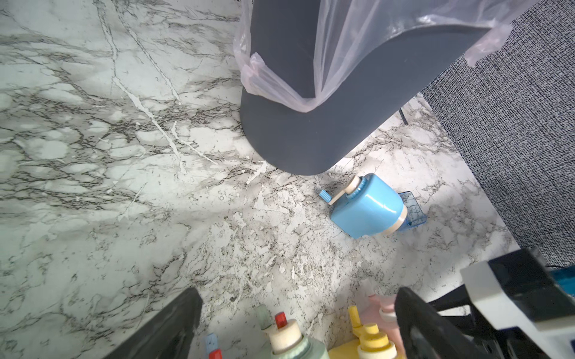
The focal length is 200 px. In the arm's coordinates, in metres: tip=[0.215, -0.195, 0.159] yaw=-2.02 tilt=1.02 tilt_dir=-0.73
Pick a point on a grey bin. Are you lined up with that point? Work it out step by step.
Grey bin: at (302, 142)
Spot straight below the gripper: (237, 298)
Error right in the picture ~ 0.045 m
Error up in the picture ~ 0.155 m
Picture right, in the arm's axes = (cos(yaw), sin(yaw)) = (cos(-2.02), sin(-2.02)) = (-0.434, -0.901)
Picture up, in the arm's axes = (-sin(yaw), cos(yaw)) = (0.901, -0.434)
Move = error right * picture right + error up * picture up = 0.045 * (-0.434, -0.901) + 0.155 * (0.901, -0.434) = (0.120, -0.108) m
Goal = tip + move = (0.215, -0.195) + (0.120, -0.108) = (0.335, -0.303) m
Length of the move = sqrt(0.120**2 + (-0.108)**2) = 0.161 m
Lined up (within 0.02 m)? 0.161 >= 0.02, so no
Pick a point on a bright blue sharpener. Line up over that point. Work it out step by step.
Bright blue sharpener: at (370, 208)
Spot straight below the gripper: (237, 298)
Error right in the picture ~ 0.135 m
Error up in the picture ~ 0.090 m
Picture right, in the arm's axes = (cos(yaw), sin(yaw)) = (cos(-2.02), sin(-2.02)) = (-0.434, -0.901)
Picture up, in the arm's axes = (-sin(yaw), cos(yaw)) = (0.901, -0.434)
Move = error right * picture right + error up * picture up = 0.135 * (-0.434, -0.901) + 0.090 * (0.901, -0.434) = (0.022, -0.161) m
Goal = tip + move = (0.215, -0.195) + (0.022, -0.161) = (0.237, -0.356) m
Length of the move = sqrt(0.022**2 + (-0.161)**2) = 0.162 m
Lined up before the move (within 0.02 m)? 0.162 >= 0.02, so no
